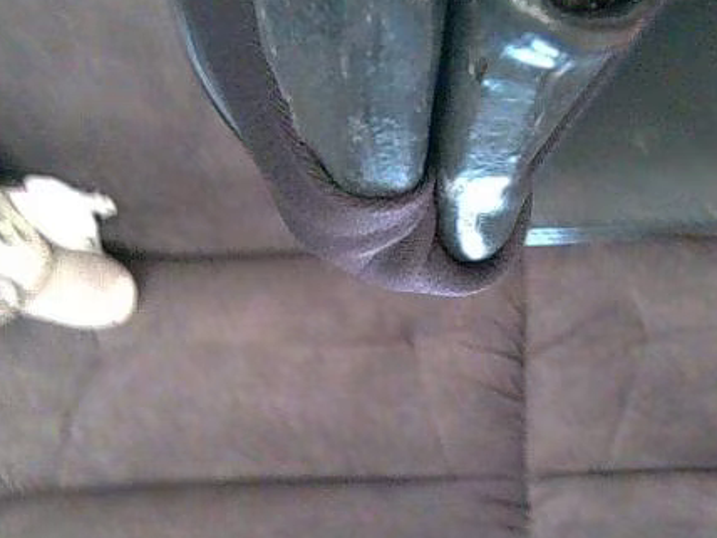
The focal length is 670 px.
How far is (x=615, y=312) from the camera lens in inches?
31.08

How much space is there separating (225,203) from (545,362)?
1.391 feet

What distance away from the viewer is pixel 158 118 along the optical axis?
24.62 inches

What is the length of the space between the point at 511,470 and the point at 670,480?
7.45 inches

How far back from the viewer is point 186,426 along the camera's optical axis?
0.816 meters

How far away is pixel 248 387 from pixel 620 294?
462 mm

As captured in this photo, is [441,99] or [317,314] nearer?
[441,99]

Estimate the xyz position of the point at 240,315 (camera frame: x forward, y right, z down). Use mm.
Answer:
(816, -143, 57)

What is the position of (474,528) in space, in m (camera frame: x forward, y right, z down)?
(0.809, 0.142, 0.320)

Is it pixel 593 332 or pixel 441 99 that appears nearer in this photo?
pixel 441 99

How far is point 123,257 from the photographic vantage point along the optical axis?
0.842 meters

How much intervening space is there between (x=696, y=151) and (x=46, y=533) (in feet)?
2.736

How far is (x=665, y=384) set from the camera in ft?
2.544

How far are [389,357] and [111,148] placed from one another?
1.265 feet

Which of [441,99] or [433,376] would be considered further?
[433,376]

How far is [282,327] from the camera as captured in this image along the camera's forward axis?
813 mm

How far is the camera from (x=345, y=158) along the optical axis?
6.7 cm

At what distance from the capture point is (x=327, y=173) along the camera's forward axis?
7.0 cm

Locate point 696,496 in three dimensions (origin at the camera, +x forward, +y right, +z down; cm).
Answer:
(76.3, 39.9, 27.1)

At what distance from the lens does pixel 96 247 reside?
2.564 ft

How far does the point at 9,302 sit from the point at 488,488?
1.946 ft
